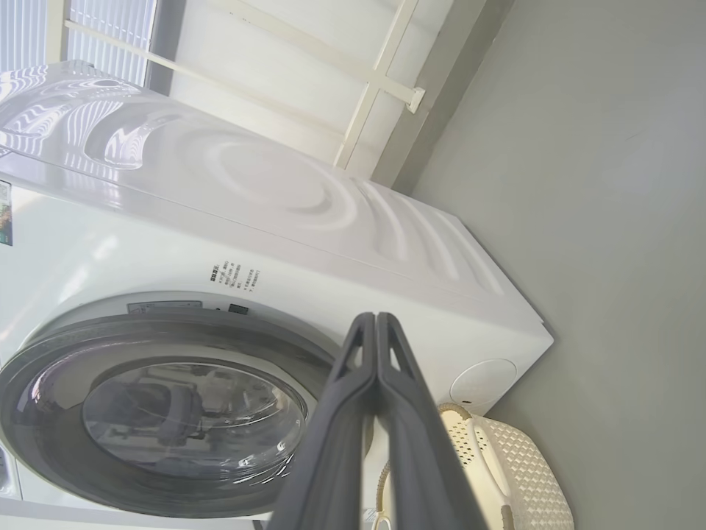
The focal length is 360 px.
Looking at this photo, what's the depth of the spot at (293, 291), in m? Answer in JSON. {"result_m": 0.412}
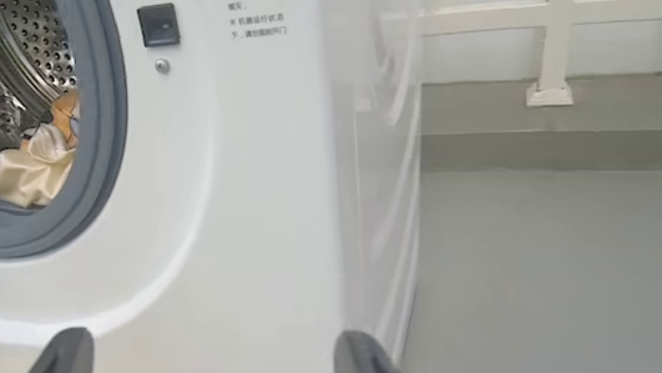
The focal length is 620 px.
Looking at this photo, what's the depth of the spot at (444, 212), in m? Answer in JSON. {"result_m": 1.091}
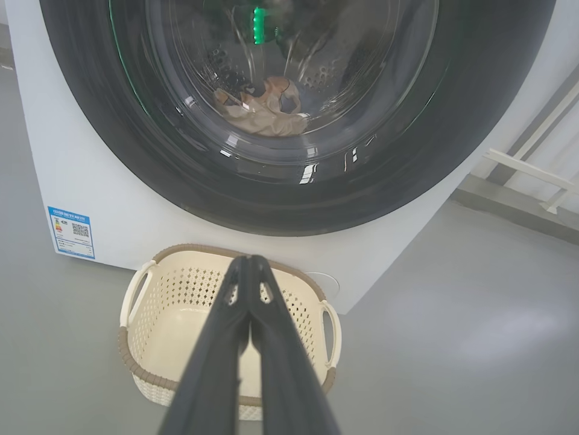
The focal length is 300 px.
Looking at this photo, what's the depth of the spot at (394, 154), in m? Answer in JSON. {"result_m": 0.373}
